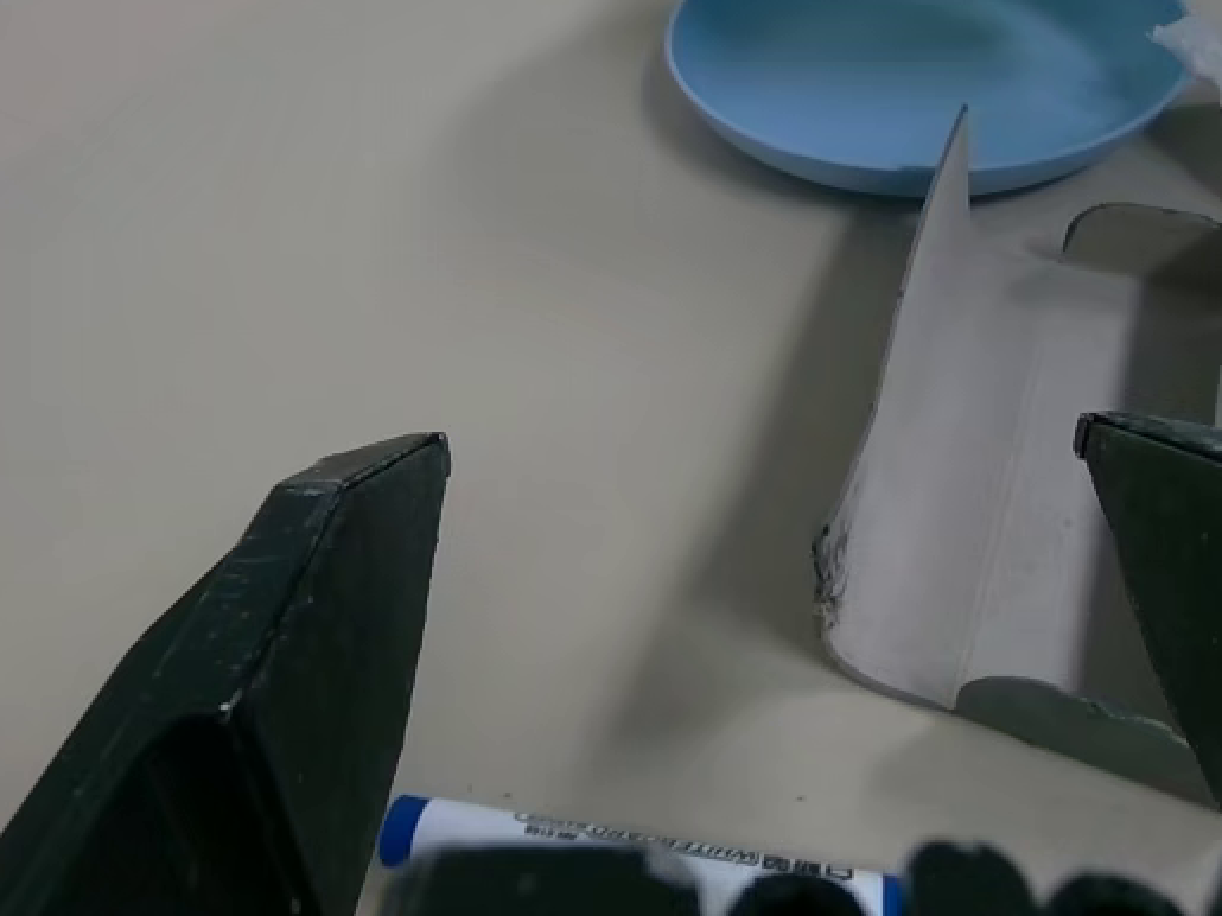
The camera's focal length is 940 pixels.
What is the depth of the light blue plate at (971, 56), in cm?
31.6
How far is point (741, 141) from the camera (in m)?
0.301
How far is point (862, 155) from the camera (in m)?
0.306
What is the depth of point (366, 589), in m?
0.077
